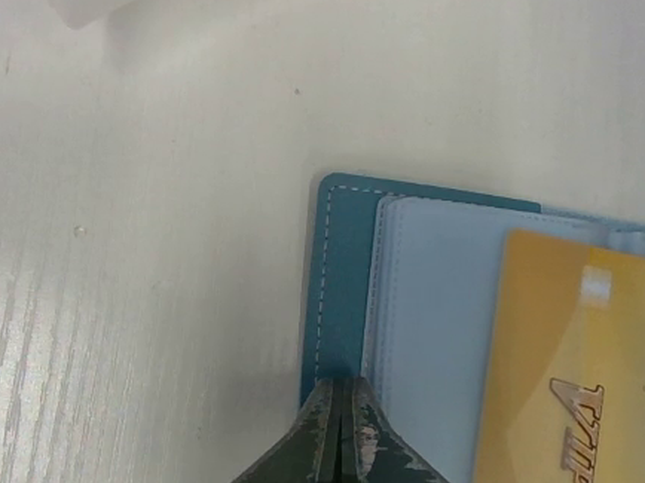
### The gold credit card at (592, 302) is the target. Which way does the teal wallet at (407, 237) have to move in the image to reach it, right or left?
right

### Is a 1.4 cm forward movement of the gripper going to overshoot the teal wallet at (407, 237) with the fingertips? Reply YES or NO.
NO

